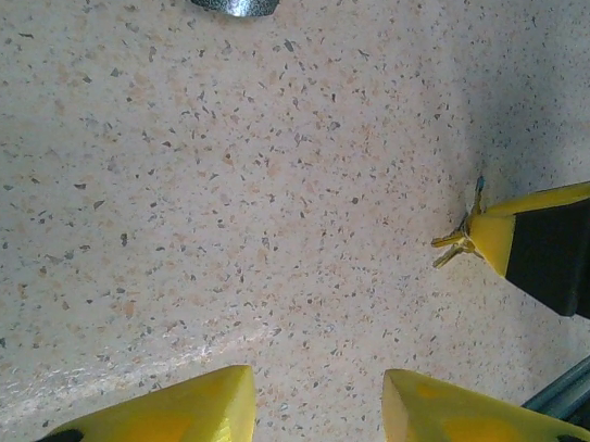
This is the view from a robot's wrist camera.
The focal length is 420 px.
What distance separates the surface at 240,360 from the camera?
18 cm.
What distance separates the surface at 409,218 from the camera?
22 cm.
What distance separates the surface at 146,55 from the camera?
14 cm.
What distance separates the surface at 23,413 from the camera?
13 cm.
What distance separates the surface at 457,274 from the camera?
26 cm.
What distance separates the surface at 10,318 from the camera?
13 cm.
